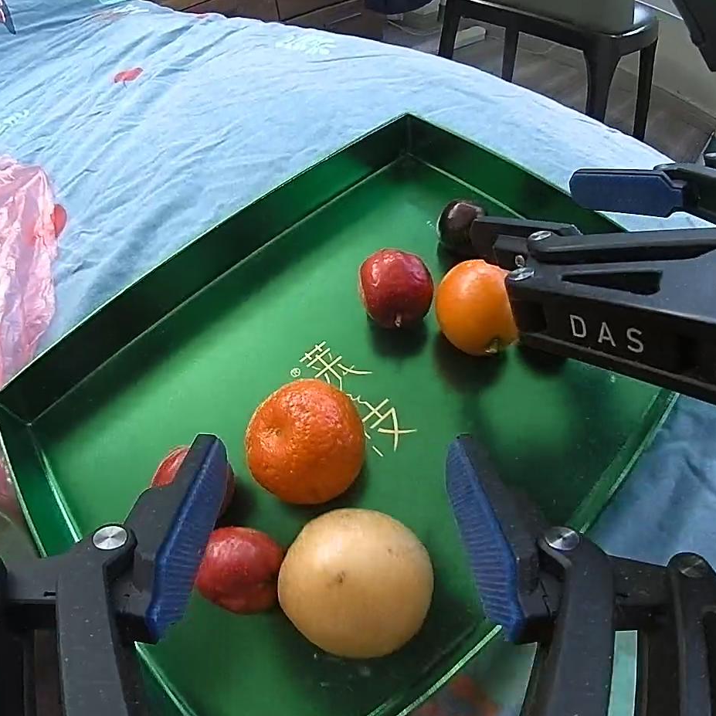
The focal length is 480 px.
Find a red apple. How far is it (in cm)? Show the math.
Pixel: (396, 287)
Edges: (397, 249), (397, 329)
Size in pixels = 329 - 249 = 80 px
True size: about 3.5 cm
Distance = focal length * true size / size in pixels = 480 * 3.5 / 80 = 21.0 cm
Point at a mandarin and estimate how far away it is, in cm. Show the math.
Pixel: (302, 442)
Edges: (305, 379), (305, 505)
Size in pixels = 505 - 379 = 126 px
True size: about 4.5 cm
Distance = focal length * true size / size in pixels = 480 * 4.5 / 126 = 17.1 cm
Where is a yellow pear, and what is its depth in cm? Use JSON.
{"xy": [354, 582], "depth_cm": 12.5}
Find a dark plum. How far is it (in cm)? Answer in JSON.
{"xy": [455, 222], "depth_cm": 23.0}
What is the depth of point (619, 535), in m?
0.151
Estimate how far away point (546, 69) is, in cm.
140.0
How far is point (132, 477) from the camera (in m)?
0.194
